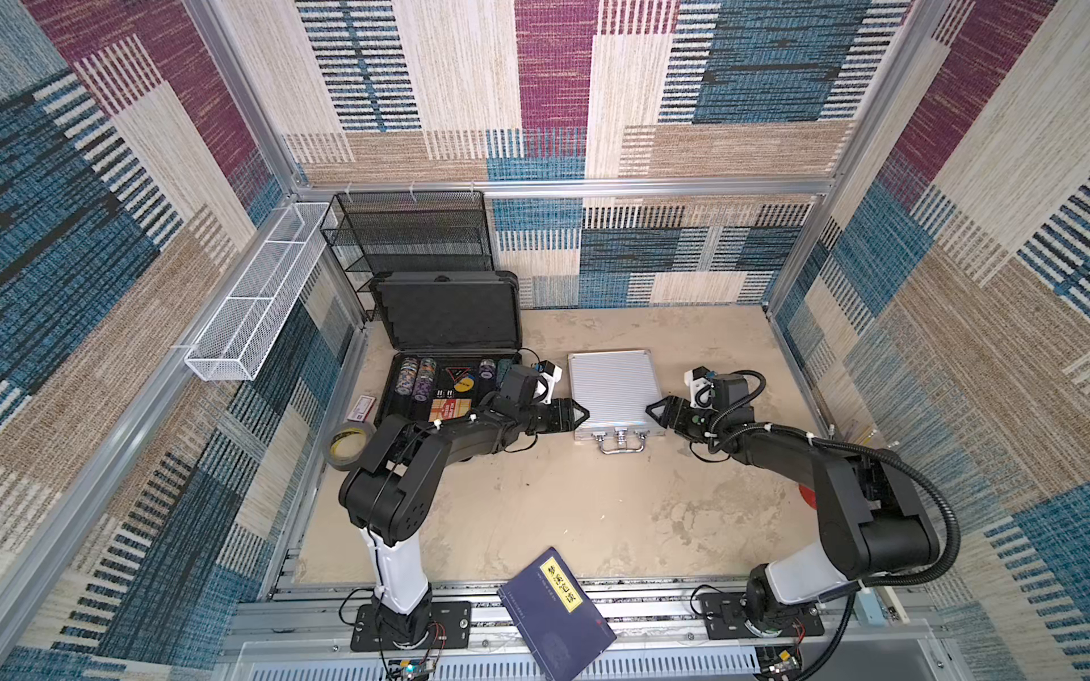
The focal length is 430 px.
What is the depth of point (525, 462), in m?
0.941
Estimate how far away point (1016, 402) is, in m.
0.610
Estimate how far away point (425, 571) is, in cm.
80.9
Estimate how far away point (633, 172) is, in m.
0.955
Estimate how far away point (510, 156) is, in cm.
92.2
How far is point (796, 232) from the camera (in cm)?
108.5
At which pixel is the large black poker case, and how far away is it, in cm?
(451, 338), 106.9 cm
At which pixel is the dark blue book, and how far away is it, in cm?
(554, 617), 75.6 cm
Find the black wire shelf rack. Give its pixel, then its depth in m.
(368, 237), 1.076 m
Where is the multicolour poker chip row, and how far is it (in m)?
(415, 374), 1.052 m
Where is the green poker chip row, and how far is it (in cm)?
(504, 369), 105.4 cm
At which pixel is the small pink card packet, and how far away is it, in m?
(363, 406), 1.027 m
